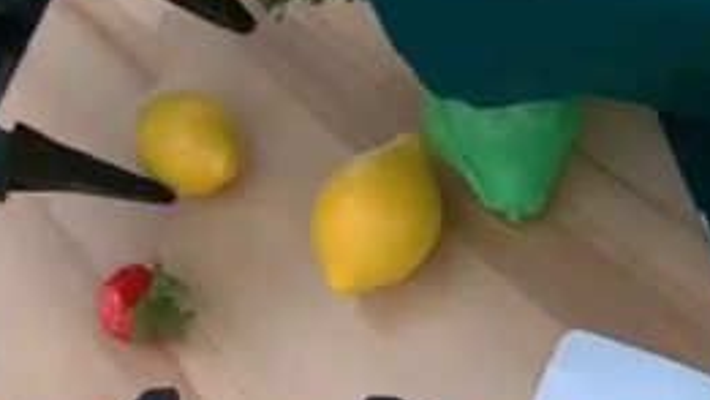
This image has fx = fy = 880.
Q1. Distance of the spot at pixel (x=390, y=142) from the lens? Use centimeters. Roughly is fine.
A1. I'd say 36 cm.

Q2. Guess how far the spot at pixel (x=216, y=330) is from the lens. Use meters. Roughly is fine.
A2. Depth: 0.35 m.

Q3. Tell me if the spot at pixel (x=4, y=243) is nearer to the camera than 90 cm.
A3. yes

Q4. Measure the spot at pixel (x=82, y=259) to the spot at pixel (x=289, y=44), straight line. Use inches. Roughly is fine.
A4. Approximately 5 in.

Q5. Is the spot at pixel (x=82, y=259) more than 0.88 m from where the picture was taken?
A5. no

